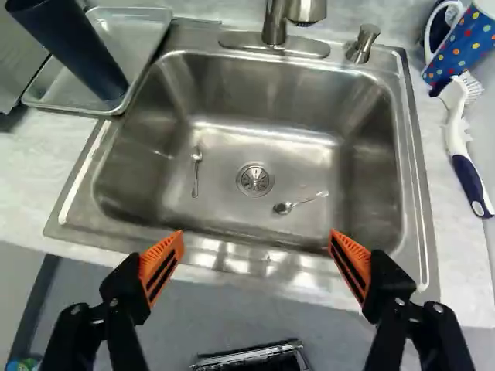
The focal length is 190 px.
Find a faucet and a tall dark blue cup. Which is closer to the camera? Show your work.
Faucet: pixel (358, 53), depth ≈ 40.4 cm
Tall dark blue cup: pixel (57, 23), depth ≈ 24.2 cm
Depths: 24.2 < 40.4
Closer to the camera: tall dark blue cup
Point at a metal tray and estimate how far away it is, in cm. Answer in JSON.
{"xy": [131, 32], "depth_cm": 45.1}
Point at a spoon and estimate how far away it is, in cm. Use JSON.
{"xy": [284, 208], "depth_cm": 50.2}
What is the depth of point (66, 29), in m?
0.255
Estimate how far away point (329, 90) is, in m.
0.455
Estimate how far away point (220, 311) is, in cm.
102.5
